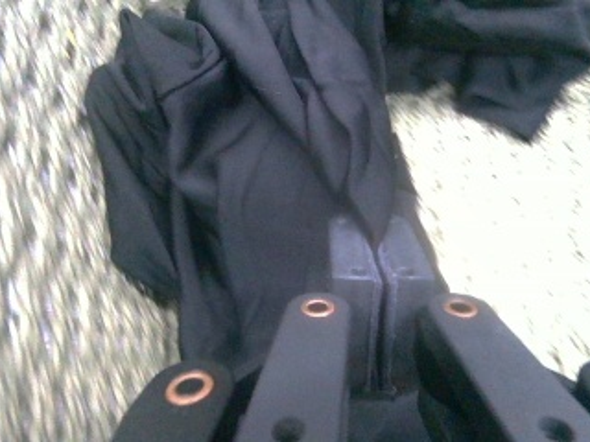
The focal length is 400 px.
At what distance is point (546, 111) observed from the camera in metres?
0.186

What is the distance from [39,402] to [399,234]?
9.4 cm

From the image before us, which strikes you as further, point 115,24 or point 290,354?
point 115,24

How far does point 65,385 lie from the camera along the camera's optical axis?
109 millimetres

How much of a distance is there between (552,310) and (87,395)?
176 millimetres

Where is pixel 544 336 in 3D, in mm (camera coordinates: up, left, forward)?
(-49, -106, 162)

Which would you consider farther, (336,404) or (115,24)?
(115,24)

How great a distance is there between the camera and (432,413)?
6.9 cm

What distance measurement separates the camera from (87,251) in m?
0.131

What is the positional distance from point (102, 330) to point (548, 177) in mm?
197

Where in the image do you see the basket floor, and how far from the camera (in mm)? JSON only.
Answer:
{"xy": [524, 231], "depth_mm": 176}

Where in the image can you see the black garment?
(247, 194)

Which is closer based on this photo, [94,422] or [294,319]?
[294,319]

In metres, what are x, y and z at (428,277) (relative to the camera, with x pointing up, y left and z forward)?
(-0.011, -0.027, 0.079)

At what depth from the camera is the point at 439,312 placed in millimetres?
70

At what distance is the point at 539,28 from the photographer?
16.1cm

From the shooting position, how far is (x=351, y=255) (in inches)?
3.45

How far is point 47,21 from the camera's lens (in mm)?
138

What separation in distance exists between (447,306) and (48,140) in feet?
0.397
